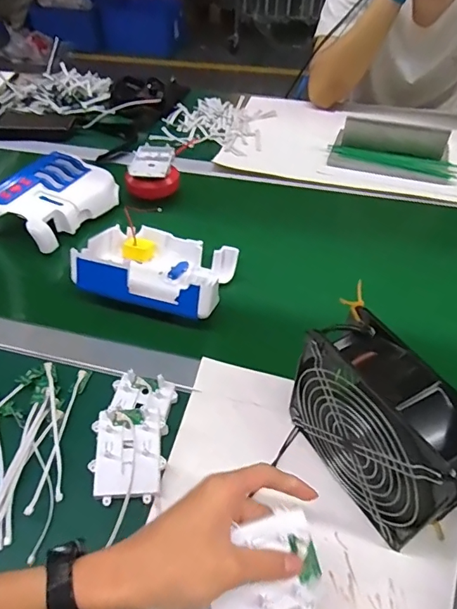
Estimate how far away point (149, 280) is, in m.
0.575
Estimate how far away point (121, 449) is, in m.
0.429
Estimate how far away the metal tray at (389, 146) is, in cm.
82.7
